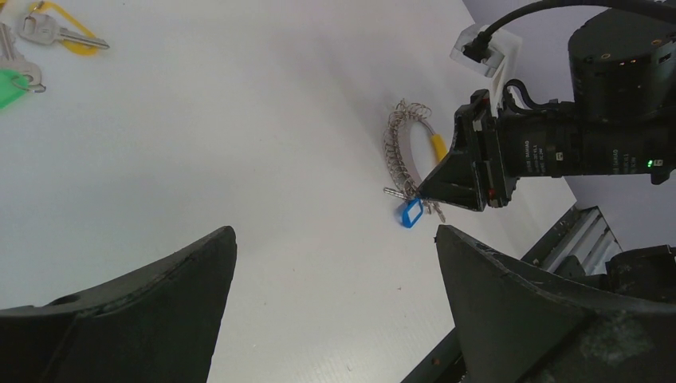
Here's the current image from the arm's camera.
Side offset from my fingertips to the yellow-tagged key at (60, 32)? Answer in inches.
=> 8.3in to the left
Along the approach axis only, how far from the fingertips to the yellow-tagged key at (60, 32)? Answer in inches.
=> 7.0in
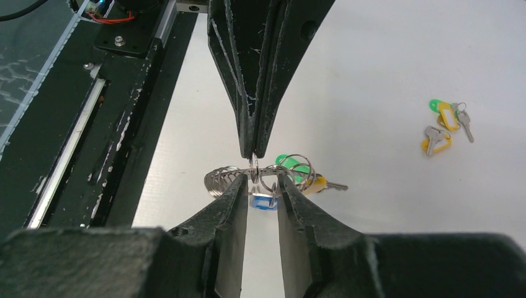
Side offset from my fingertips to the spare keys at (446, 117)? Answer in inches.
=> 10.9in to the right
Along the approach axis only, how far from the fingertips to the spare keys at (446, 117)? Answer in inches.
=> 8.0in
